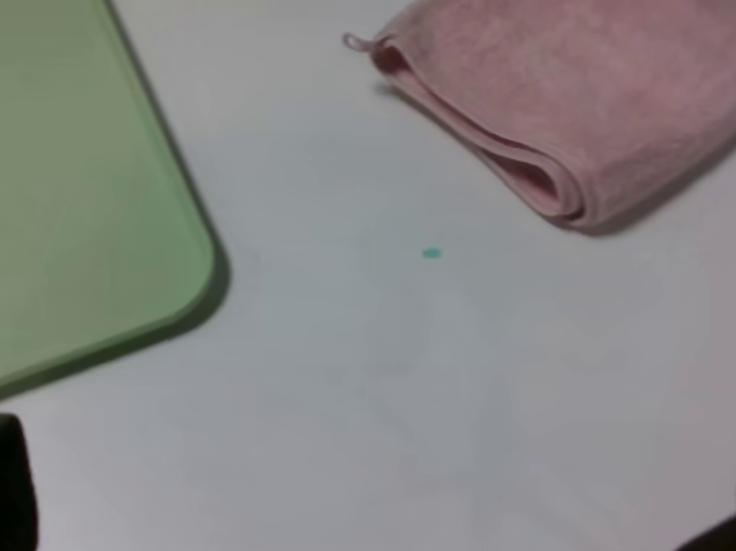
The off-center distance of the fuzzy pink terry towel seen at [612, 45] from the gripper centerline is 13.2 cm to the right.
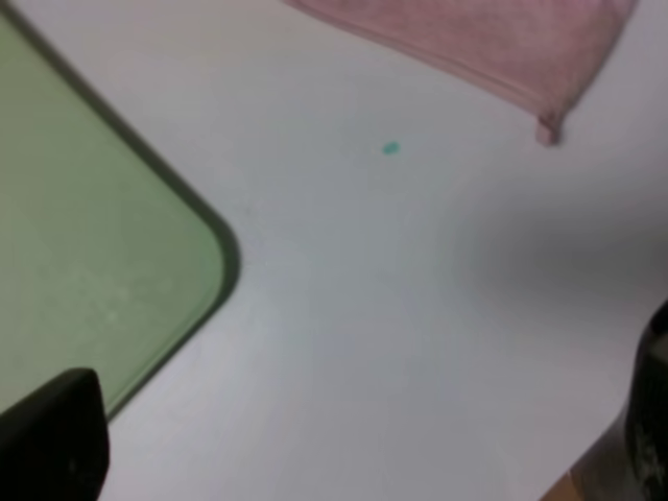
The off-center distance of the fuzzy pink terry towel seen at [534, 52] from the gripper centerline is 9.8 cm to the right.
